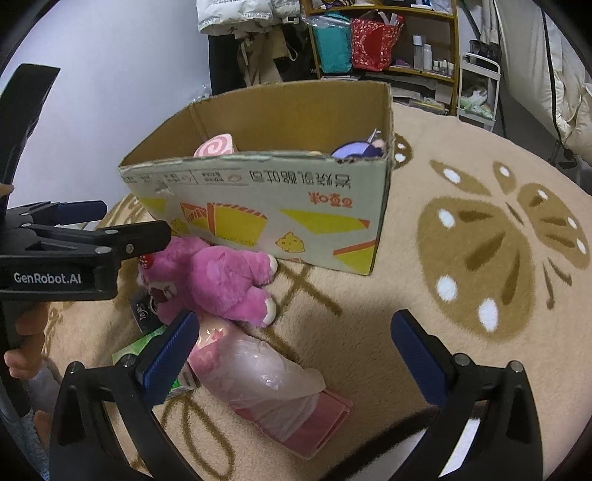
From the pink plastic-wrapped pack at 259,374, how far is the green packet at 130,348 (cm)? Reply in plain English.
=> Straight-line distance, the pink plastic-wrapped pack at 259,374 to the green packet at 130,348: 11.8 cm.
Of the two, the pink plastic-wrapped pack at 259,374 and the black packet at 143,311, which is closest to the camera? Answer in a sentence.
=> Between the black packet at 143,311 and the pink plastic-wrapped pack at 259,374, the nearer to the camera turns out to be the pink plastic-wrapped pack.
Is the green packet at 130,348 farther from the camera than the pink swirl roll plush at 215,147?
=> no
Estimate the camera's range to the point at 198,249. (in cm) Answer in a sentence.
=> Measured from the camera, the point at 198,249 is 16.7 cm away.
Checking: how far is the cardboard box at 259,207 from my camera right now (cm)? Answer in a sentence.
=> From the lens, the cardboard box at 259,207 is about 14.8 cm away.
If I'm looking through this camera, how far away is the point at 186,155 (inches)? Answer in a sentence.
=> The z-distance from the camera to the point at 186,155 is 10.2 in.
